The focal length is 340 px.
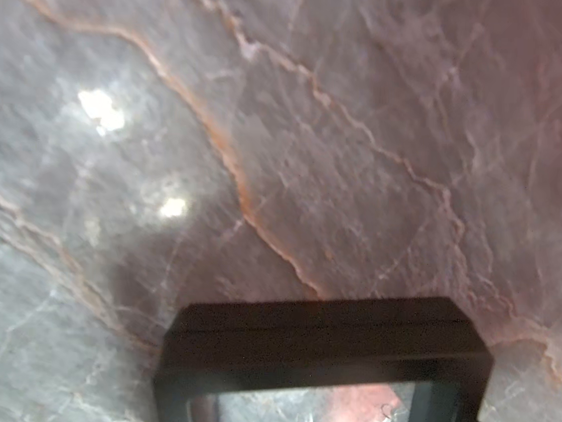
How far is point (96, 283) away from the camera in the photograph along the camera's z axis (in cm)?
8.1

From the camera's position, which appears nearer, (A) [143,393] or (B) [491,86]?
(B) [491,86]

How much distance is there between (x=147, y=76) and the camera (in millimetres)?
68

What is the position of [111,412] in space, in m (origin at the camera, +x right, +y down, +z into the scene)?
(-0.045, 0.051, 0.092)

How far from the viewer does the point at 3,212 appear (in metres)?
0.076

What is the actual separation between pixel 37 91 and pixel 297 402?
8.9cm

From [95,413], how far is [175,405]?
42mm

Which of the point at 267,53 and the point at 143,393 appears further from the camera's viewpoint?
the point at 143,393

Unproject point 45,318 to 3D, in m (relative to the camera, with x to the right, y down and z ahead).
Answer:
(-0.053, 0.024, 0.083)

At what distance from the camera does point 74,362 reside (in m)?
0.087

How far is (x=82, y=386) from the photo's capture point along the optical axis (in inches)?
3.53

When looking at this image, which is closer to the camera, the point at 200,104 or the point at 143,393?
the point at 200,104

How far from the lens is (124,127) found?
0.071 m

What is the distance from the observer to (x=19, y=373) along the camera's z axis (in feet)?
0.290

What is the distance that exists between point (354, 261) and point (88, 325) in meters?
0.064

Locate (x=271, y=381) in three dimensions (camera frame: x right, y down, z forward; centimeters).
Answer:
(-0.2, 3.1, 6.4)

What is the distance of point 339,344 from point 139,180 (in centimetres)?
5.2

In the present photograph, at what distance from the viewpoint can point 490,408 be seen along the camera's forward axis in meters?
0.095

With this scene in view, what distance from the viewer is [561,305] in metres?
0.083

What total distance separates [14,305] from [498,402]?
0.434 feet
